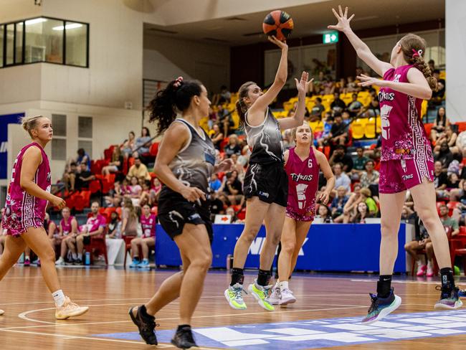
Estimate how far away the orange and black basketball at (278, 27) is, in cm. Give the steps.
Opposite edges: (262, 25), (293, 25)
True size: about 27.9 cm
Size in pixels = 293 - 262 = 31 px
Focal length: about 820 px
Distance from the camera = focal length * true size / size in pixels = 820 * 27.9 / 31 = 738.0 cm
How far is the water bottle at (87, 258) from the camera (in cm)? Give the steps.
Opposite edges: (87, 251), (87, 265)
True size: about 34.7 cm
Size in pixels = 265 - 251 = 14 px
Distance from the camera = focal length * true size / size in pixels = 820 * 34.7 / 14 = 2032.4 cm
